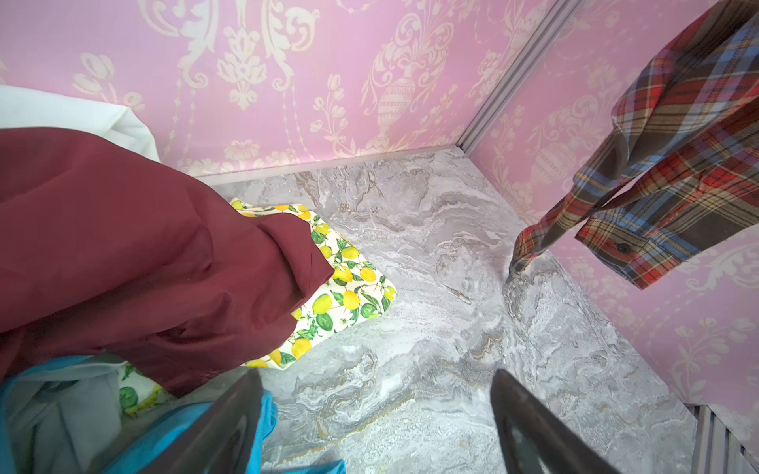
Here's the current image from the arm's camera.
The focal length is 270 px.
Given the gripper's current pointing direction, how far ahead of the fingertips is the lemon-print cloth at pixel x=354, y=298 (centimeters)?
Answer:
19.7 cm.
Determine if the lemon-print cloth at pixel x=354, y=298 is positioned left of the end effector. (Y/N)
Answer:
Y.
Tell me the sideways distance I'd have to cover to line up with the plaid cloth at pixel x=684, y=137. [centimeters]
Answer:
26.2 cm to the right.
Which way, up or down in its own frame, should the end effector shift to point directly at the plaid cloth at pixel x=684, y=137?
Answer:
Up.
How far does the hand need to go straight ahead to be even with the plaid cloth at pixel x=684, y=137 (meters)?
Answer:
0.169 m.
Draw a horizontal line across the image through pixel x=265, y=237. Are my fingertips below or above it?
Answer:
Below.
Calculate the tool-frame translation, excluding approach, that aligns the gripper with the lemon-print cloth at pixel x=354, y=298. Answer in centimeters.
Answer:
2.4 cm to the left, 12.7 cm down.
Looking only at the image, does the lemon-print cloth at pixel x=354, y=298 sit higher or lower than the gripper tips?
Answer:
Higher.
